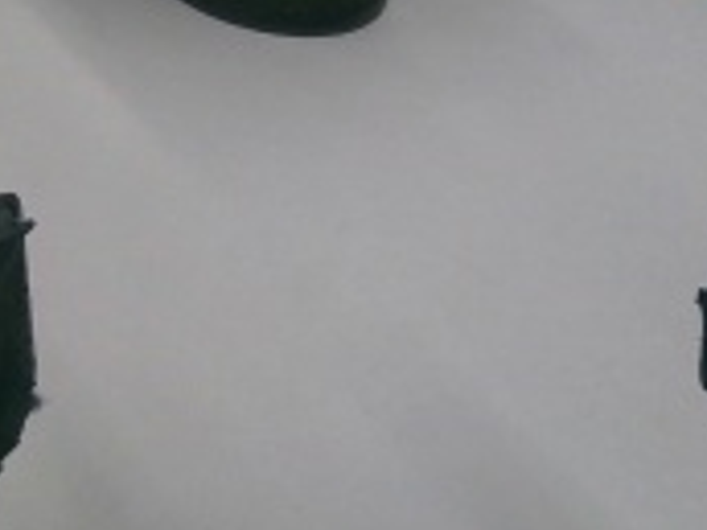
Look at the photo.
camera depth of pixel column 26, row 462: 15 centimetres
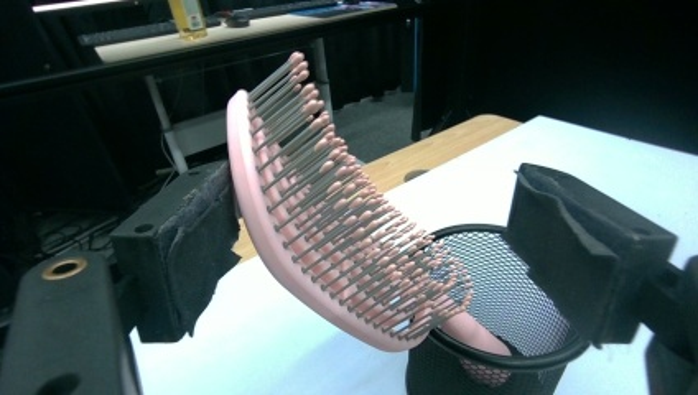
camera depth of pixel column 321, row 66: 161 centimetres
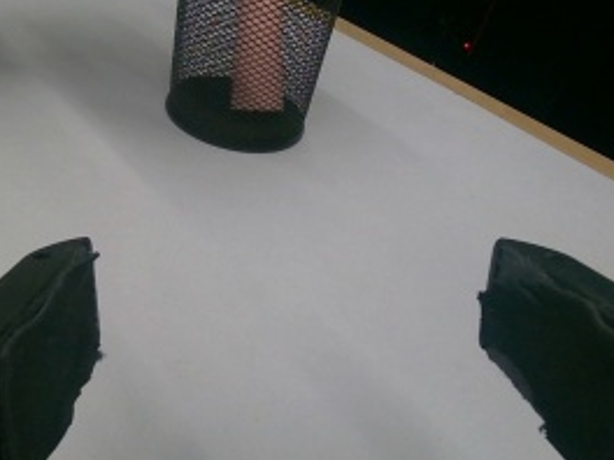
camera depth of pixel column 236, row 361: 17 centimetres
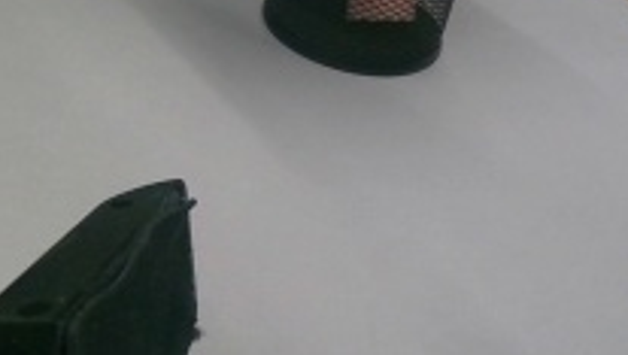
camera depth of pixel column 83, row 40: 26 centimetres
